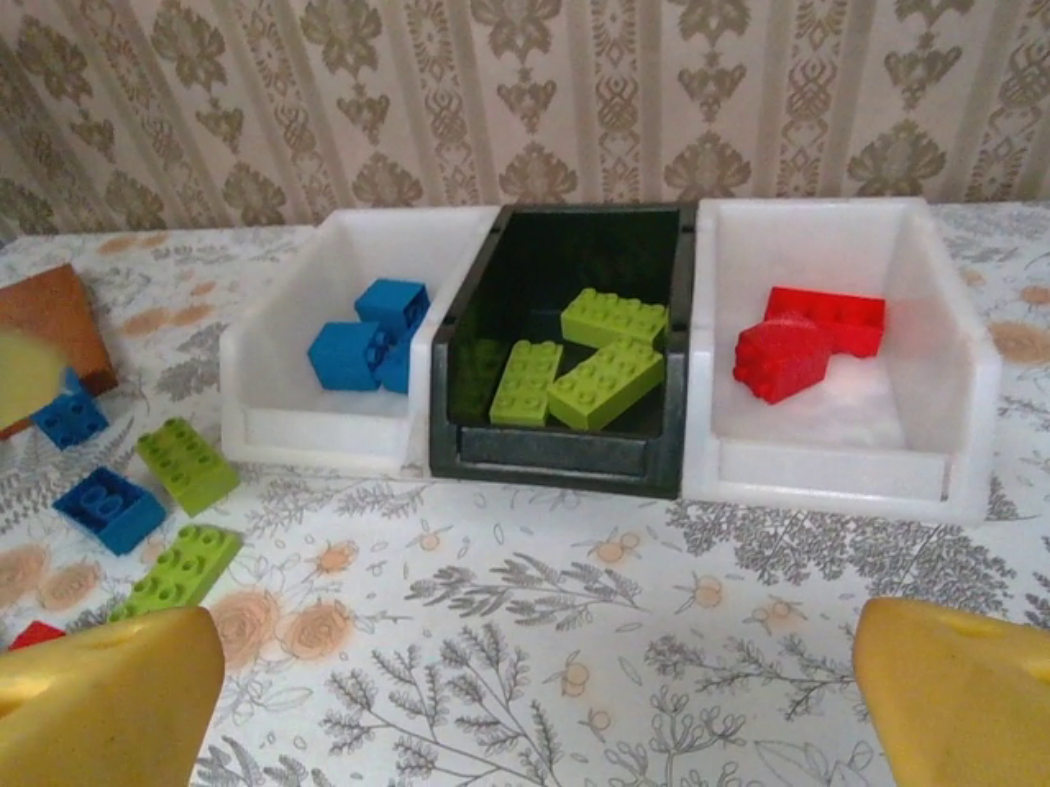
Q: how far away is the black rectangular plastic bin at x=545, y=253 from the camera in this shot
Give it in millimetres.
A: 413mm from the camera.
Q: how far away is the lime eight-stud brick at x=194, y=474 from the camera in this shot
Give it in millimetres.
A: 351mm from the camera.
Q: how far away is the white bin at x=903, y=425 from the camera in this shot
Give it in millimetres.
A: 327mm from the camera.
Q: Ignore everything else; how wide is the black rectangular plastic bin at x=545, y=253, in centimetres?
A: Looks like 12cm.
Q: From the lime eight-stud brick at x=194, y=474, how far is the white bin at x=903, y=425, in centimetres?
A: ~38cm
